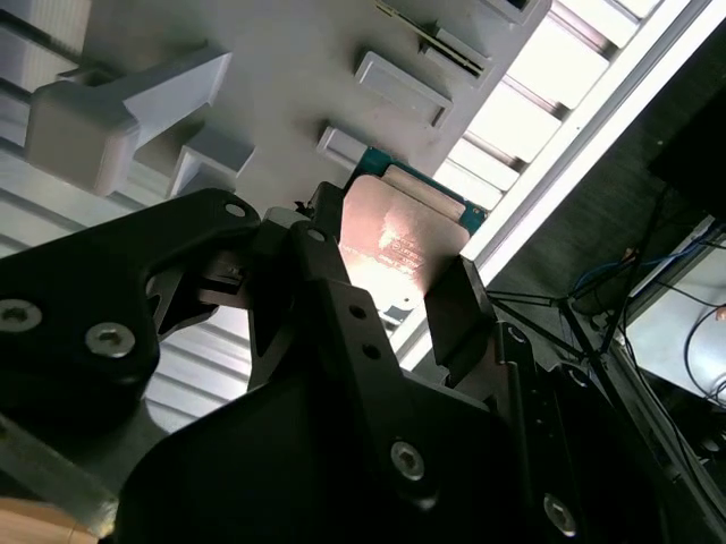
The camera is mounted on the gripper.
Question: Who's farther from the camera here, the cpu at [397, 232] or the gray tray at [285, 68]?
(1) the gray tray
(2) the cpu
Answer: (1) the gray tray

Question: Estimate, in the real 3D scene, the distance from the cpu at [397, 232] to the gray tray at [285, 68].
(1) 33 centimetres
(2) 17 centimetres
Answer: (2) 17 centimetres

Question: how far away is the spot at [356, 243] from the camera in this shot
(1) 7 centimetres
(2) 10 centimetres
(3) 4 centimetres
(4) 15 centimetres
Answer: (4) 15 centimetres

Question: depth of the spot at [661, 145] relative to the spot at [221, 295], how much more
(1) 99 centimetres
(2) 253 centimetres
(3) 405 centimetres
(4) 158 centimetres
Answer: (1) 99 centimetres

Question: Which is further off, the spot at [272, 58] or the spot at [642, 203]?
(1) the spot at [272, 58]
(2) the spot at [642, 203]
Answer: (2) the spot at [642, 203]

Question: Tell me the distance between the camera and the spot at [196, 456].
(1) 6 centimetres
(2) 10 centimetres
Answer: (1) 6 centimetres

